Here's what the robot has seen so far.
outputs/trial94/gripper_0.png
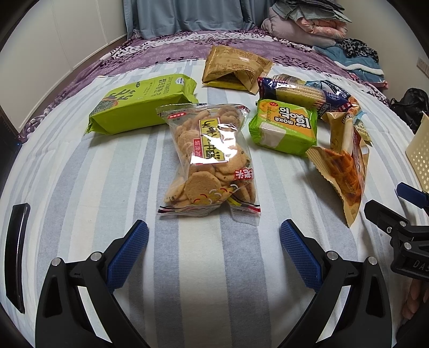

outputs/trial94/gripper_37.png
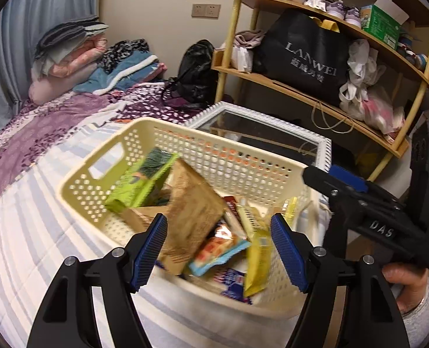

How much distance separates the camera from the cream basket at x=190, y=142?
10.6 in

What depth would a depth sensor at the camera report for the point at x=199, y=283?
6.8 in

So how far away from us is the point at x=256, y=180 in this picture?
10.5 in

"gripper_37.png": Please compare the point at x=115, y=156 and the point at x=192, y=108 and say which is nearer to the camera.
the point at x=115, y=156

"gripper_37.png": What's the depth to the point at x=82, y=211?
7.7 in

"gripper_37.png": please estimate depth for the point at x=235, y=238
7.4 in

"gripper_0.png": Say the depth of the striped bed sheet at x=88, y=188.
5.4 in

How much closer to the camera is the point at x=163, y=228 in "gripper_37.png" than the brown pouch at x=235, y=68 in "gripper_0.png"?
3.6 in

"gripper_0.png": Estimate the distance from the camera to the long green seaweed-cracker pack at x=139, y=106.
5.9 in

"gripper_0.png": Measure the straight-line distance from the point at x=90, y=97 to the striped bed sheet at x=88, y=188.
13.2 in

